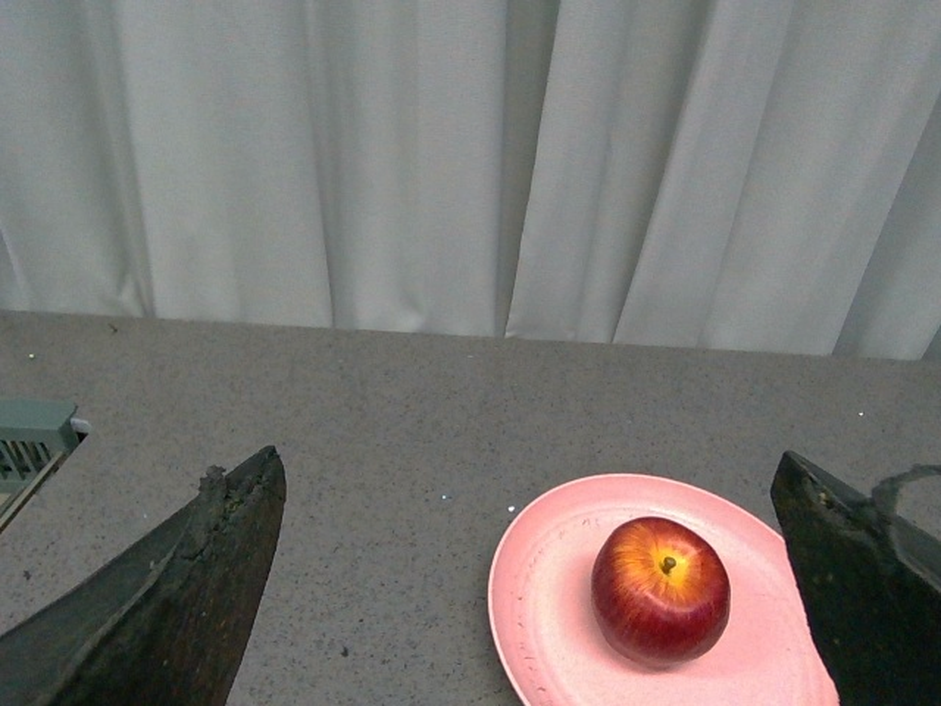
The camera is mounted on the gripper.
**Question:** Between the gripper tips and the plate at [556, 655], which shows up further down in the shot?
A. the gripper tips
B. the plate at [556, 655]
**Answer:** B

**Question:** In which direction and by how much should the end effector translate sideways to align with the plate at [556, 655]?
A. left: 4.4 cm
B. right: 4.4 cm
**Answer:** B

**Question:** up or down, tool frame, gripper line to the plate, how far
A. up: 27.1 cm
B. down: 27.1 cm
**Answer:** B

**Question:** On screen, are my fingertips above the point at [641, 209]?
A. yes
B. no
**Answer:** B

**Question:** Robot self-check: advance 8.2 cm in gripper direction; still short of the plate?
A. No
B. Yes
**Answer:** B

